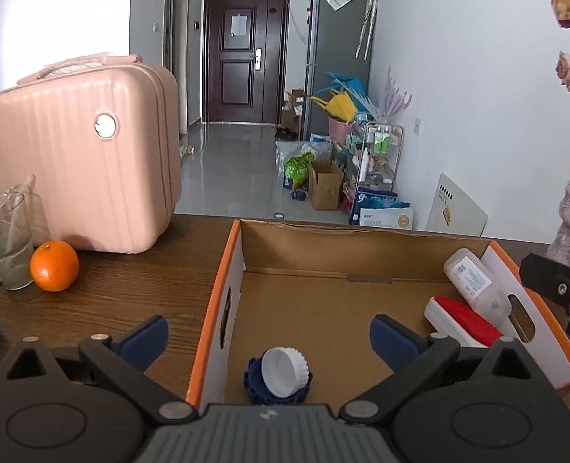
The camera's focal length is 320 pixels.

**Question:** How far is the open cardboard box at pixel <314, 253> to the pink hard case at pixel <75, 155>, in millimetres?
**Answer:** 299

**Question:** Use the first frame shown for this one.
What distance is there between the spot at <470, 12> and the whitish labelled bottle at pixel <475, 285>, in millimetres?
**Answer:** 1334

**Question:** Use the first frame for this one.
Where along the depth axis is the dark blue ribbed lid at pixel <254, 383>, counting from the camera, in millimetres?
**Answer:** 224

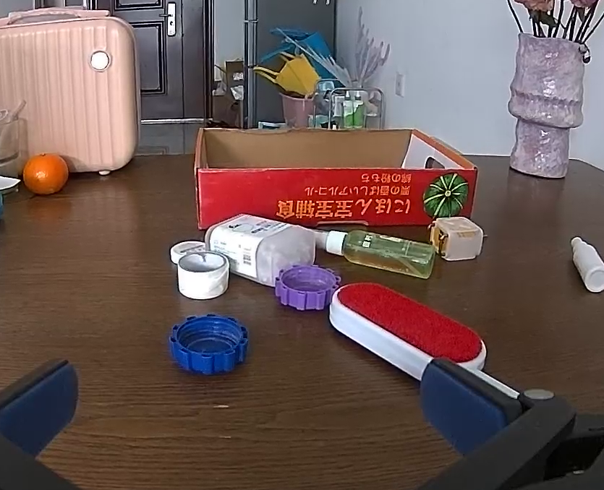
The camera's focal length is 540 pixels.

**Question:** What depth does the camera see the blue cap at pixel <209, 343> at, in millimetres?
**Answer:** 385

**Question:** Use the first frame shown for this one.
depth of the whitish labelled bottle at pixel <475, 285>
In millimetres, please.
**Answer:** 294

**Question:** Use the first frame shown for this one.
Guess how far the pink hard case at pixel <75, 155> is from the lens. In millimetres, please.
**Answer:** 294

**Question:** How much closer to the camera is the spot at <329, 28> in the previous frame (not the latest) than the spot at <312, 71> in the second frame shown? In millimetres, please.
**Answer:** 468

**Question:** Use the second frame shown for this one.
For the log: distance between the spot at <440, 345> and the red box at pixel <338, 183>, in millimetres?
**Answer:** 280

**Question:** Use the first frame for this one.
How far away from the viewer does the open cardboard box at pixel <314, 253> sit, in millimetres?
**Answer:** 366

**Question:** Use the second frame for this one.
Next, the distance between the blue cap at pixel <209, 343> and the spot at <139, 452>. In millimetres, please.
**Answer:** 112

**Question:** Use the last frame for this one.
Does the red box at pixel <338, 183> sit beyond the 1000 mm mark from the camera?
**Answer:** No.

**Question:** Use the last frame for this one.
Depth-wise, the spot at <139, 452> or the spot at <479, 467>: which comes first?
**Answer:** spot at <479, 467>

